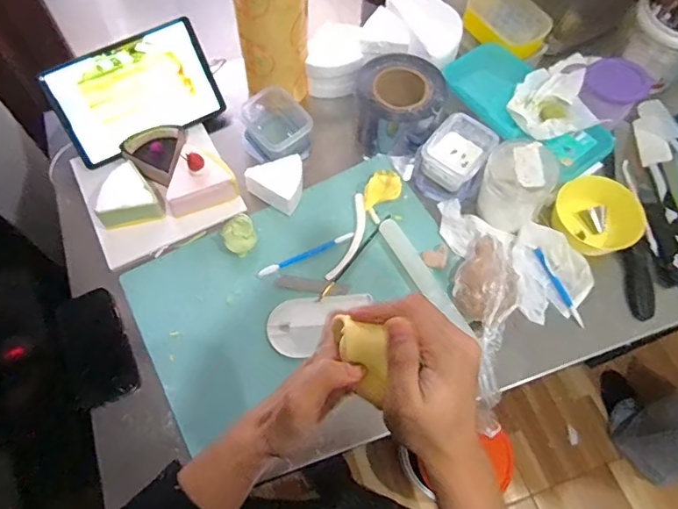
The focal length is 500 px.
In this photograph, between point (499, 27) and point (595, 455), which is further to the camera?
point (595, 455)

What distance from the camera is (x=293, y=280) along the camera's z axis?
68.9 cm

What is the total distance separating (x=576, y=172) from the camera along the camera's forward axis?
0.710m

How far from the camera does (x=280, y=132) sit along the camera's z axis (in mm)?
761

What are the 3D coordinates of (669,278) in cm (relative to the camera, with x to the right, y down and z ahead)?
(45.1, 3.3, 71.4)

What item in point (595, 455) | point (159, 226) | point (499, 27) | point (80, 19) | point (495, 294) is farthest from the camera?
point (80, 19)

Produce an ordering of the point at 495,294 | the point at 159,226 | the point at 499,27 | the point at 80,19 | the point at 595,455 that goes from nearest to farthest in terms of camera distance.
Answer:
1. the point at 495,294
2. the point at 159,226
3. the point at 499,27
4. the point at 595,455
5. the point at 80,19

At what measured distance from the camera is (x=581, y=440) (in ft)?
4.254

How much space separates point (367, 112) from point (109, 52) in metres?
0.392

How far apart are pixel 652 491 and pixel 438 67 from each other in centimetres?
123.6

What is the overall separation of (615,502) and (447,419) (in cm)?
116.5

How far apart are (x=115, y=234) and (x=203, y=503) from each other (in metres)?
0.476

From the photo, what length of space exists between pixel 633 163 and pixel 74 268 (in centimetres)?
84.8

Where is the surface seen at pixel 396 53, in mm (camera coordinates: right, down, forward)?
(88, -308, 771)

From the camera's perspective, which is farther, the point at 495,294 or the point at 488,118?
the point at 488,118

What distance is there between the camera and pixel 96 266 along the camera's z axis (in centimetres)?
67.9

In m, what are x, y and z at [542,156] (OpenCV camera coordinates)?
(0.263, -0.127, 0.666)

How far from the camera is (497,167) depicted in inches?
27.33

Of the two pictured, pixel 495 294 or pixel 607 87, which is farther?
pixel 607 87

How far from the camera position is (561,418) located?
1340 mm

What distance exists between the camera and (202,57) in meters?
0.785

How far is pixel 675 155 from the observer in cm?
77.7

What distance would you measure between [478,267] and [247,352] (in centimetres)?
31.8
